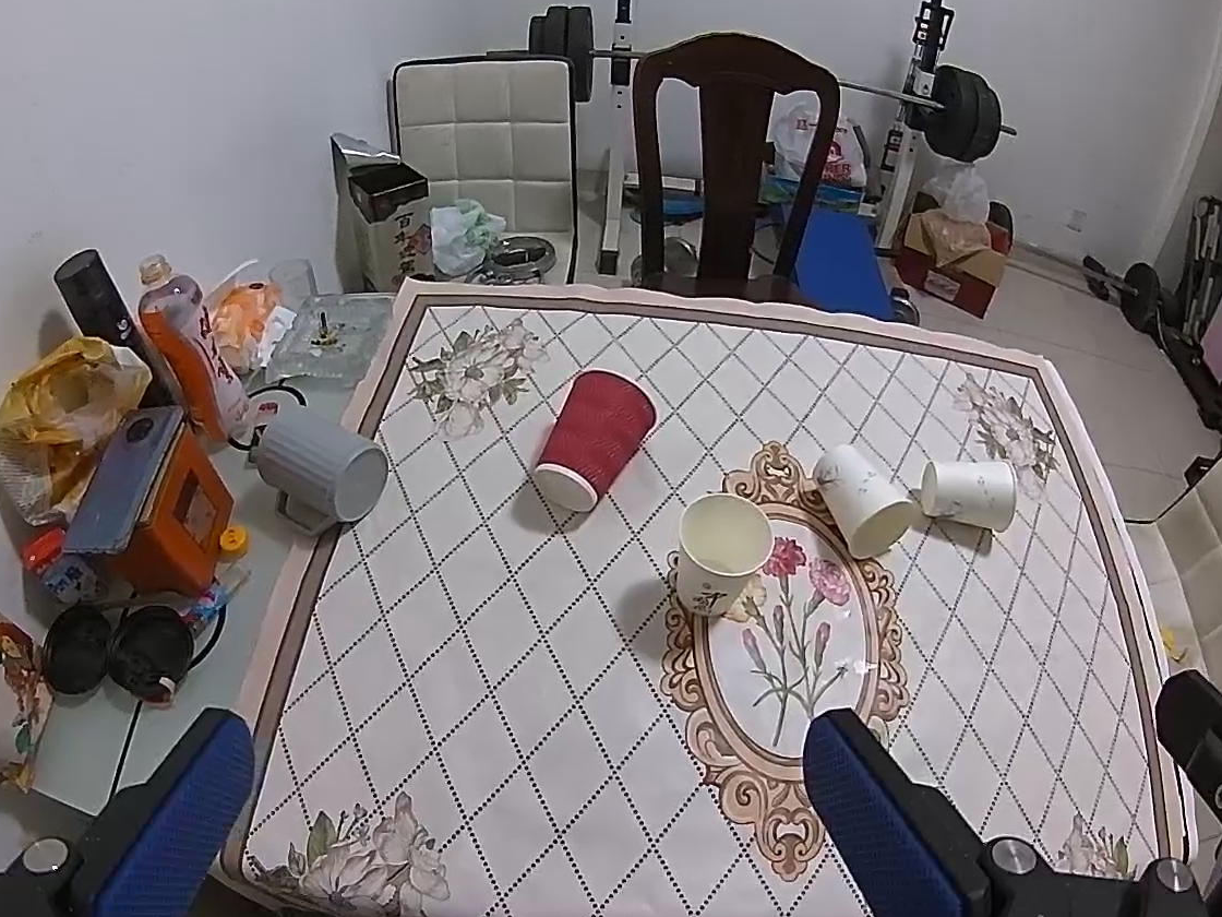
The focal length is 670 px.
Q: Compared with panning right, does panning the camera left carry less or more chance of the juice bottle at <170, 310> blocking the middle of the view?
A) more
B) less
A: A
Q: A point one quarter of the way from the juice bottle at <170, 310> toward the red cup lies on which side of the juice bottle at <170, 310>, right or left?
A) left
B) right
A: B
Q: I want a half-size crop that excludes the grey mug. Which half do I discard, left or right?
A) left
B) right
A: A
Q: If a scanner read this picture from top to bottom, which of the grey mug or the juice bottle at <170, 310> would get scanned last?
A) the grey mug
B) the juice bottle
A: A
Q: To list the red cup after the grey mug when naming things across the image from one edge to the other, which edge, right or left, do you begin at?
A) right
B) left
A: B
